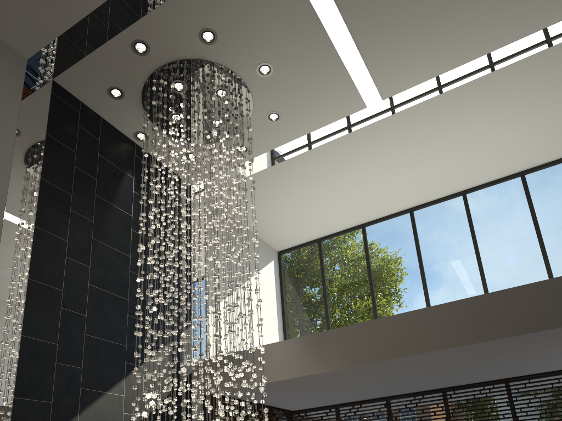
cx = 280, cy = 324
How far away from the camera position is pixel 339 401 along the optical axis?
7.56 metres

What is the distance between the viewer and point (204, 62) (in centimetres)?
510

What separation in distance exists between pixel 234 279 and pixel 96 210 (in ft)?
8.89

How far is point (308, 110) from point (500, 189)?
353 cm

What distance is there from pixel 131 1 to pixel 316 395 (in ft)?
16.9

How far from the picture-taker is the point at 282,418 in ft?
25.5

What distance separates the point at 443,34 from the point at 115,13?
3331 millimetres

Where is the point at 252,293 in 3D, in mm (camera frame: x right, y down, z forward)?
(-489, -518, 8030)

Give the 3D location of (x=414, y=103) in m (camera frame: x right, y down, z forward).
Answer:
(1.66, -2.74, 5.87)

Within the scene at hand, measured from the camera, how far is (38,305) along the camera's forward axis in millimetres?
4425

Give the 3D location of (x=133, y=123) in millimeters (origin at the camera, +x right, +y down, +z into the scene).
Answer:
(-1837, -2493, 5879)

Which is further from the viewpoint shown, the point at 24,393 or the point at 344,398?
the point at 344,398

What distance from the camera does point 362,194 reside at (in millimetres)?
7632

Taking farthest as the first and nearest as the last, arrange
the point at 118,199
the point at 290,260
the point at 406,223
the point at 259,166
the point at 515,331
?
the point at 290,260, the point at 406,223, the point at 259,166, the point at 118,199, the point at 515,331

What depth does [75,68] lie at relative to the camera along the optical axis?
5.08 meters

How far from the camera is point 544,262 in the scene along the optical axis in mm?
6821

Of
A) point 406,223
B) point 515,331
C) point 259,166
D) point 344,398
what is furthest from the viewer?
point 406,223

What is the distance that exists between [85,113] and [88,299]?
2279 mm

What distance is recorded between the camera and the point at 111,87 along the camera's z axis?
5.35 metres

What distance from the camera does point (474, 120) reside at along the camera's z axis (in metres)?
6.22

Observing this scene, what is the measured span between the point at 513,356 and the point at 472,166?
128 inches

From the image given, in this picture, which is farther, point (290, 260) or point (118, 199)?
point (290, 260)

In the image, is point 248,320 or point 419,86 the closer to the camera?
point 248,320
